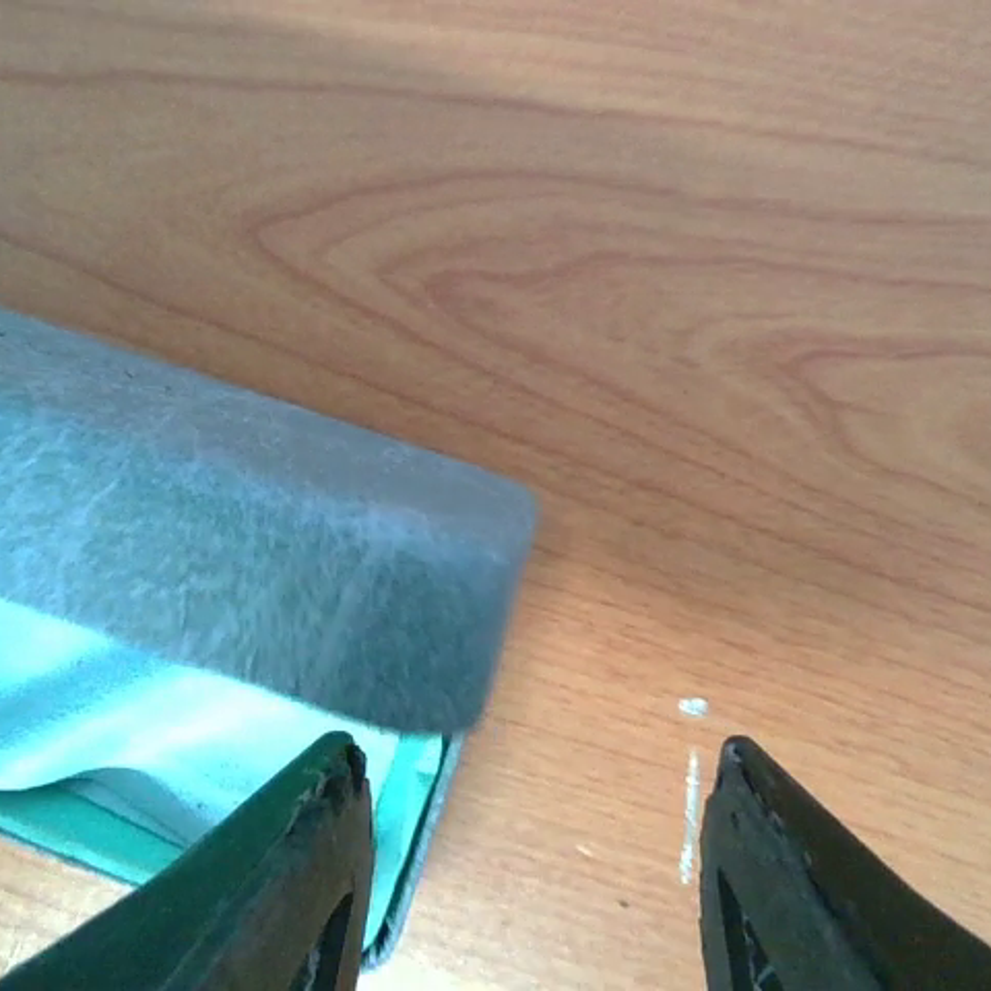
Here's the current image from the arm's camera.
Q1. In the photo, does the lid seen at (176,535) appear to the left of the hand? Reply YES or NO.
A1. YES

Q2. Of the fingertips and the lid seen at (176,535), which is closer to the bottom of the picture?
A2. the fingertips

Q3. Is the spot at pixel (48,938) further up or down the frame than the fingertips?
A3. down

